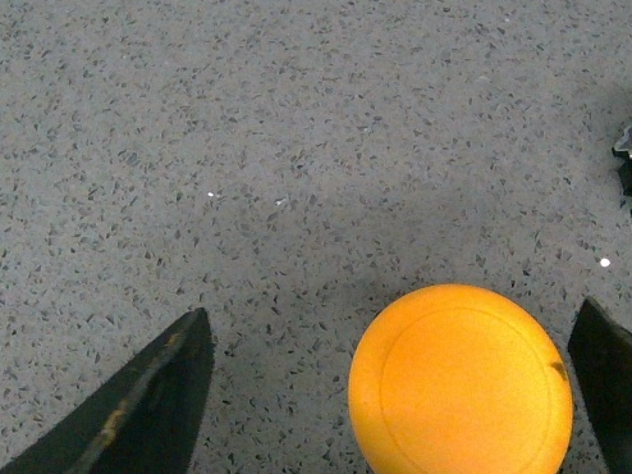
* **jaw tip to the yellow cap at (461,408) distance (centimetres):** 2.5
